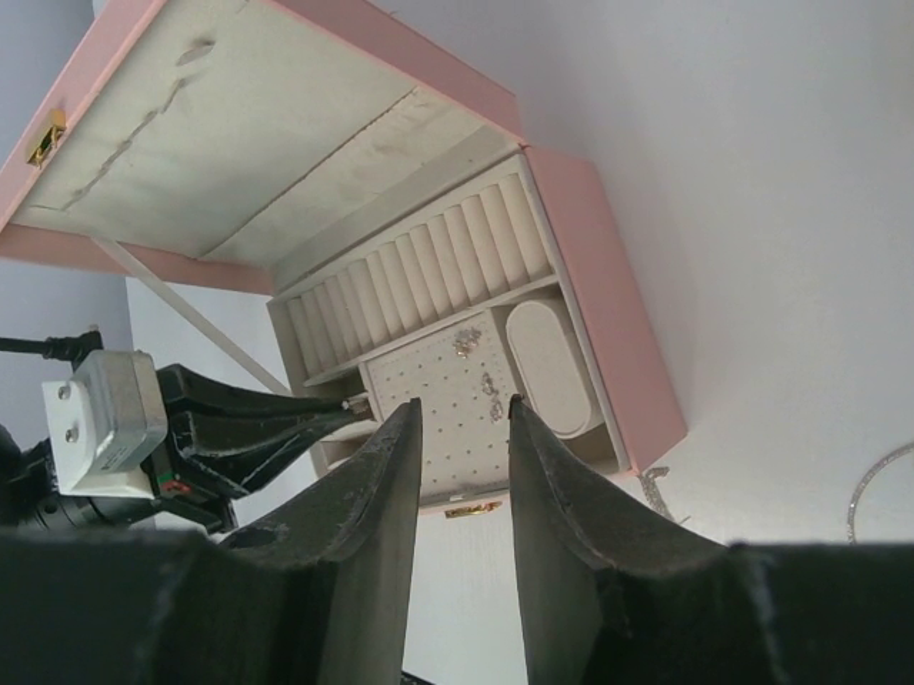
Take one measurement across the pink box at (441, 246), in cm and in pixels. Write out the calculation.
Physical size: about 30.6 cm
Edges: (59, 76), (655, 341)
Apparent size = sqrt((655 - 59)^2 + (341 - 76)^2) = 652 px
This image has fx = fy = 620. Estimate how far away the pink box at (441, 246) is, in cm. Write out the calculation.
Depth = focal length * physical size / apparent size = 620 * 30.6 / 652 = 29.1 cm
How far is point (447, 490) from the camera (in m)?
0.368
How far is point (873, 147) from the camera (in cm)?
28.8
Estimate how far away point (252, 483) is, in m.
0.370
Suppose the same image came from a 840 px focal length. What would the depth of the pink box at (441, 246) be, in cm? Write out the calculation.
Depth = focal length * physical size / apparent size = 840 * 30.6 / 652 = 39.4 cm
